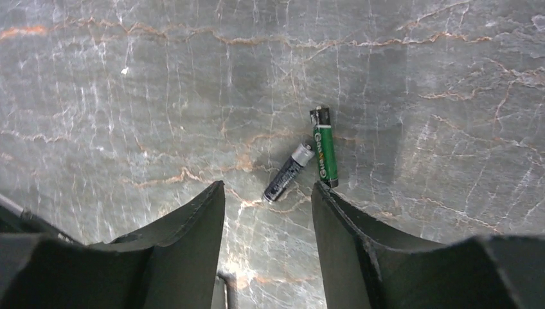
Q1. Tell which is farther away: the spot at pixel [219, 259] or the spot at pixel [299, 154]. Format: JSON
A1. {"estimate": "spot at pixel [219, 259]"}

Q2. Estimate the distance between the camera and the spot at pixel [231, 133]. (in cm) Format: JSON
A2. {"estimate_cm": 17.2}

Q3. Depth-wise, the spot at pixel [319, 219] or the spot at pixel [194, 85]: which comes first? Format: JSON
A3. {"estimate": "spot at pixel [319, 219]"}

Q4. Please compute the straight-line distance between the spot at pixel [243, 23] and the spot at pixel [319, 219]. (in cm) Format: JSON
A4. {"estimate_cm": 11.4}

Q5. How far is the spot at pixel [299, 154] away from the spot at pixel [344, 46], in cm? Format: JSON
A5. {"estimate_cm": 6.1}

Q6. Find the depth of the spot at pixel [243, 23]. (in cm) Format: JSON
A6. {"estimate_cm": 15.5}

Q7. the depth at the spot at pixel [344, 46], in cm? Format: JSON
A7. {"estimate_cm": 14.0}

